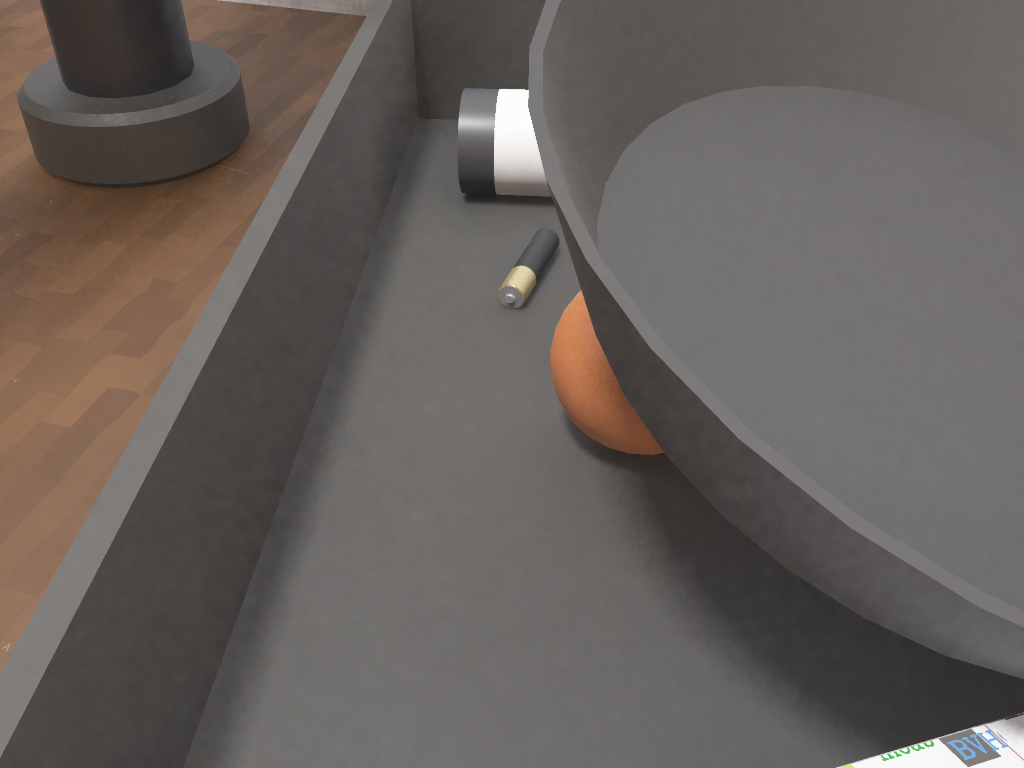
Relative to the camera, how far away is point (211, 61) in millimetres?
488

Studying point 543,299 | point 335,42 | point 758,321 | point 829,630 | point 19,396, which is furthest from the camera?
point 335,42

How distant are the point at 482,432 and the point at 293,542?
7.0 cm

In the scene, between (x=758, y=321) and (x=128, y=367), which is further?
(x=128, y=367)

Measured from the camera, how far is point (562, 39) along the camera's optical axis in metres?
0.230

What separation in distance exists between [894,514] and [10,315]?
12.64 inches

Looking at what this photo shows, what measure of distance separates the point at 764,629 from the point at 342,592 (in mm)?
112

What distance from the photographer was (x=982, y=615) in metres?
0.154

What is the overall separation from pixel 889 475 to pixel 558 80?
11.1 centimetres

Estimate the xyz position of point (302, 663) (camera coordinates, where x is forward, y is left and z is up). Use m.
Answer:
(0.259, 0.053, -0.070)

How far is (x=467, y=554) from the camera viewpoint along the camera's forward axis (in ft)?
0.944

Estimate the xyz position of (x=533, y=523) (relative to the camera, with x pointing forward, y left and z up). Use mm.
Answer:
(297, -6, -40)

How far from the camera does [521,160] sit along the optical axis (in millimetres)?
423

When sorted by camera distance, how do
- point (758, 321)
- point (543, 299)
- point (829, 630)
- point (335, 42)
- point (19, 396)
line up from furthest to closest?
point (335, 42)
point (543, 299)
point (19, 396)
point (829, 630)
point (758, 321)

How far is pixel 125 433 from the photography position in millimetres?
333

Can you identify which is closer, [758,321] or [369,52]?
[758,321]

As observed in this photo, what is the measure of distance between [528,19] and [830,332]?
290mm

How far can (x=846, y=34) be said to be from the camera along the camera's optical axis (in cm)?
31.0

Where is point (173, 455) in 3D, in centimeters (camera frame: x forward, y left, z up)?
(22.2, 7.3, -1.5)

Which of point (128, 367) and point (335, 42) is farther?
point (335, 42)

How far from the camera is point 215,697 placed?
0.826ft

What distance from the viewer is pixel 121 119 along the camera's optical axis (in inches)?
17.41

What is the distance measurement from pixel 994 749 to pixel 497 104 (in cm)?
31.5
